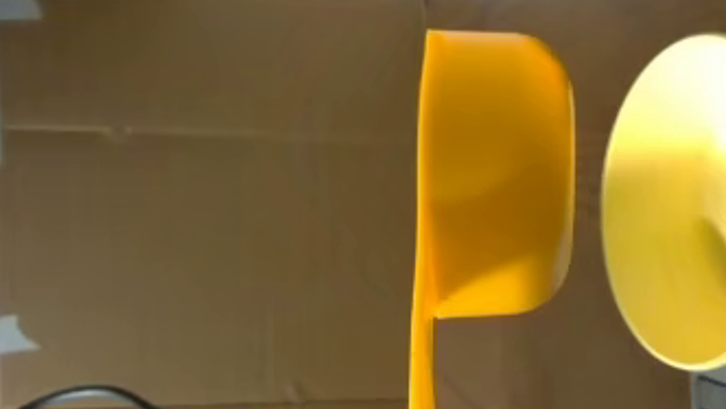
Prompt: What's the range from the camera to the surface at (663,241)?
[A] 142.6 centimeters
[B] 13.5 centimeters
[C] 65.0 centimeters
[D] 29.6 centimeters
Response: D

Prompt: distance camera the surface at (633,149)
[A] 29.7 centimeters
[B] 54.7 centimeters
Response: A

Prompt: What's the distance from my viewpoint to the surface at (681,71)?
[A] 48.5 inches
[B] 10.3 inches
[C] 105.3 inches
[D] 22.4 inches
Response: B

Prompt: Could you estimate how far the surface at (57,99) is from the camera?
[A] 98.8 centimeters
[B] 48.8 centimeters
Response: A

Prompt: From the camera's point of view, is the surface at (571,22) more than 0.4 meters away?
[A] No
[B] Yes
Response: B

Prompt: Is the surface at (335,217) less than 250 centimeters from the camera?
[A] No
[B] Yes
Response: B

